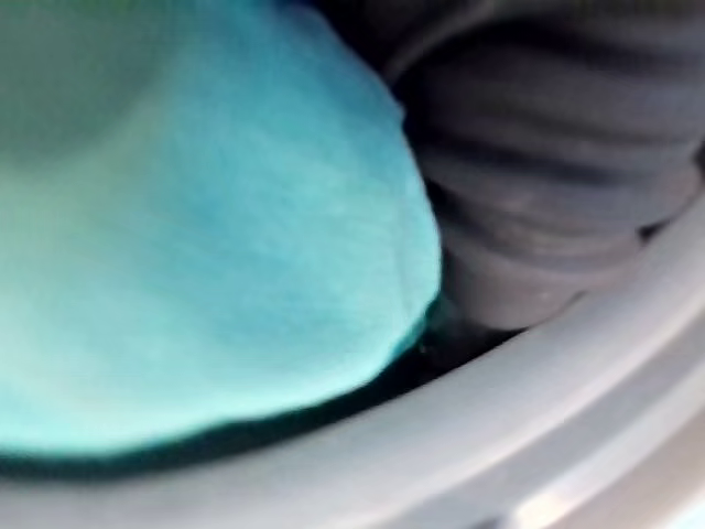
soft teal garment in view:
Yes
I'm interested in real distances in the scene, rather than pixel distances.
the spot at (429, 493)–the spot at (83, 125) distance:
10.8 centimeters
